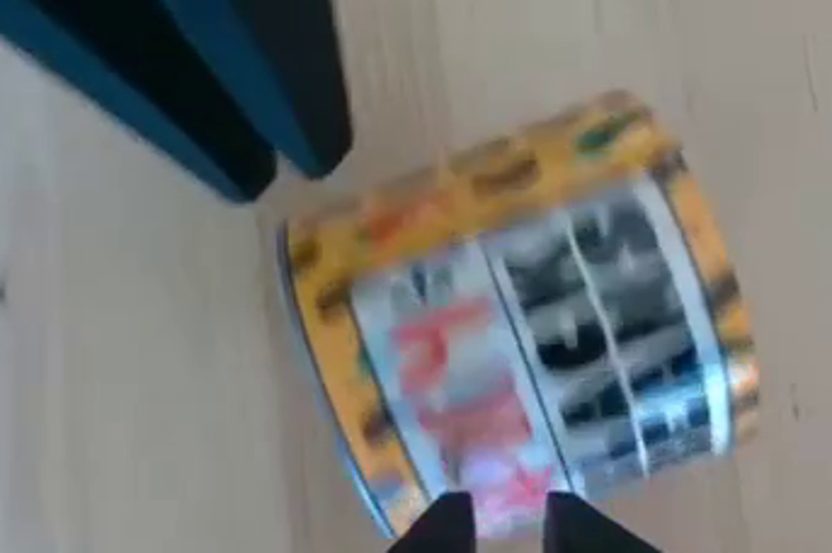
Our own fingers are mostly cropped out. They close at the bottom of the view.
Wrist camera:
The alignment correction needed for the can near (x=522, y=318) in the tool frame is 0.00 metres right and 0.03 metres up.
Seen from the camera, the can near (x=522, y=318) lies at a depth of 0.11 metres.
